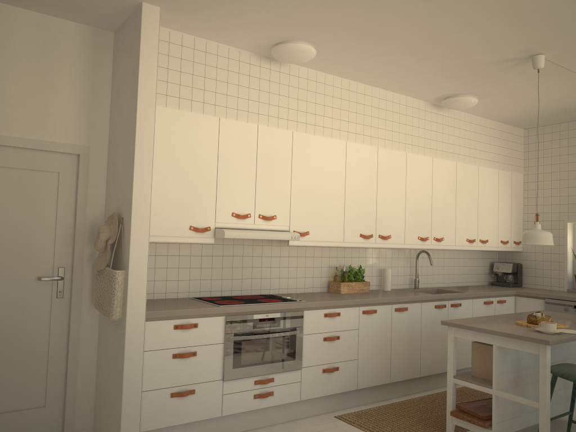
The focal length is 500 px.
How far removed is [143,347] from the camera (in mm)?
3133

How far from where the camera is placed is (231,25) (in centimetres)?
349

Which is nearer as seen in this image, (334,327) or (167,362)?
(167,362)

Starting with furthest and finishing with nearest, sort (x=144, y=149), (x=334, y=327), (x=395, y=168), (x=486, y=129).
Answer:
(x=486, y=129), (x=395, y=168), (x=334, y=327), (x=144, y=149)

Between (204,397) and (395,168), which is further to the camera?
(395,168)

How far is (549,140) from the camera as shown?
5.99 metres

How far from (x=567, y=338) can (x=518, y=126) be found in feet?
12.0

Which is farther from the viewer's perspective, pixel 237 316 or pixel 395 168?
pixel 395 168

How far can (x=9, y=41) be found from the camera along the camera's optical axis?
3.28m

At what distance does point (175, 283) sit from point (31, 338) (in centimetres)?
105

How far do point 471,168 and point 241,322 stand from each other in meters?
3.39

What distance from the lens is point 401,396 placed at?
461cm

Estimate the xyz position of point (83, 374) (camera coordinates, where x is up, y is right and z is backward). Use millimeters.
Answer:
(-1136, -1434, -3498)

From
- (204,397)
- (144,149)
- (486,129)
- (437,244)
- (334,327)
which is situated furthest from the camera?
(486,129)

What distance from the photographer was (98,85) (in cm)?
360

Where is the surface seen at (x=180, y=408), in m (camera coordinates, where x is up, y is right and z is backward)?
(-1.30, -0.72, -3.31)

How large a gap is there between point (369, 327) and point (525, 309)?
89.4 inches

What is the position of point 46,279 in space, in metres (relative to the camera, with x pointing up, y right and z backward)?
(-0.45, -1.62, -3.35)

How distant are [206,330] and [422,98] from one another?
3.22 metres

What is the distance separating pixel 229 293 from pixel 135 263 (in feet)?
3.98

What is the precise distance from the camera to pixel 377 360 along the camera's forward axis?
14.3 feet

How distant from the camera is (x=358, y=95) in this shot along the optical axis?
4638 mm

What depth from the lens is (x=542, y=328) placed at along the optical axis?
328 cm
